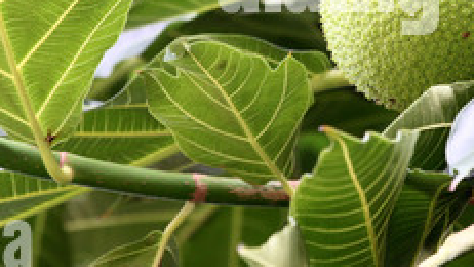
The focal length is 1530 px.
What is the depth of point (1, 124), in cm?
93.1
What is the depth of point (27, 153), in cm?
91.1
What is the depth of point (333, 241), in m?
0.844
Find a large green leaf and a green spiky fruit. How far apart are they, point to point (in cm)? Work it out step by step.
Large green leaf: at (230, 105), depth: about 90.7 cm
Green spiky fruit: at (429, 1), depth: about 92.4 cm
Gap in the image plane: about 13.4 cm
Depth gap = 92.4 - 90.7 = 1.7 cm
Straight-line distance = sqrt(gap in the image plane^2 + depth gap^2) = sqrt(13.4^2 + 1.7^2) = 13.5 cm
